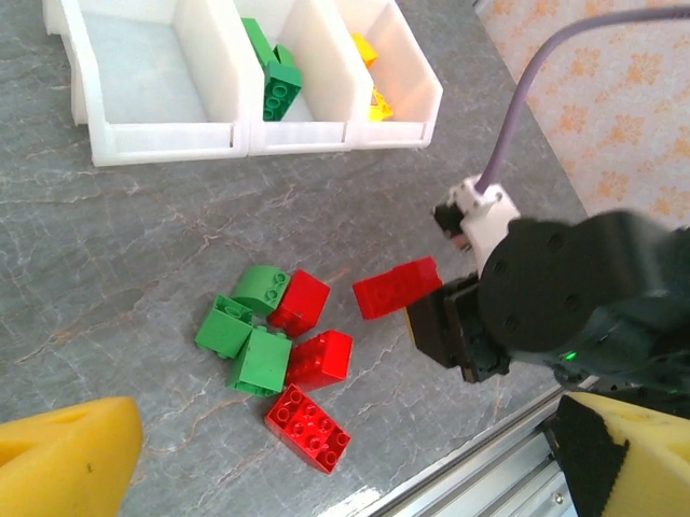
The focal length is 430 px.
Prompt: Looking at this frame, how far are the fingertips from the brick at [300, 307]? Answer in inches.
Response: The gap is 9.4 in.

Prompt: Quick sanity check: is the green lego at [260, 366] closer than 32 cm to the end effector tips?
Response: yes

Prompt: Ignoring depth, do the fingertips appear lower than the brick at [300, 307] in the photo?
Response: Yes.

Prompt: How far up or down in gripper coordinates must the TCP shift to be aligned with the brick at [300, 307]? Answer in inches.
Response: The up/down move of the end effector in its own frame that lines it up with the brick at [300, 307] is 4.2 in down.

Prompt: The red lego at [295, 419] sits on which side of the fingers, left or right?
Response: Left, as far as I can tell.

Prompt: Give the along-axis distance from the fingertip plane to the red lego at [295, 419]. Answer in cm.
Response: 15.6 cm.

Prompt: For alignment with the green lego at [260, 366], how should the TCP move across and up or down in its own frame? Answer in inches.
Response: The gripper should go 2.3 in left and 4.9 in down.

